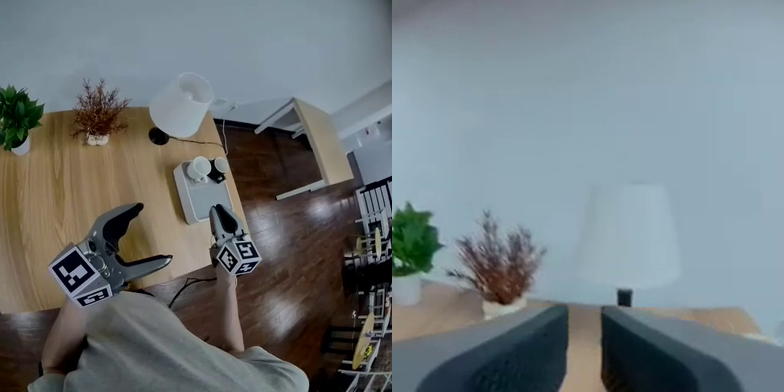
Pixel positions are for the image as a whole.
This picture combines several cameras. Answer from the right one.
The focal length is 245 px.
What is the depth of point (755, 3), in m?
0.898
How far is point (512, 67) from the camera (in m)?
1.167
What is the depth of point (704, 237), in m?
0.997
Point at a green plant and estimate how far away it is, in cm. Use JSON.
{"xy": [407, 242], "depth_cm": 58.7}
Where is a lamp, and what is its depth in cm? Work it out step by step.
Location: (627, 235)
Edges: (577, 245), (678, 245)
Apparent size = 678 − 577 = 101 px
Actual size ≈ 18.6 cm
Distance = focal length × actual size / apparent size = 245 × 18.6 / 101 = 45.1 cm
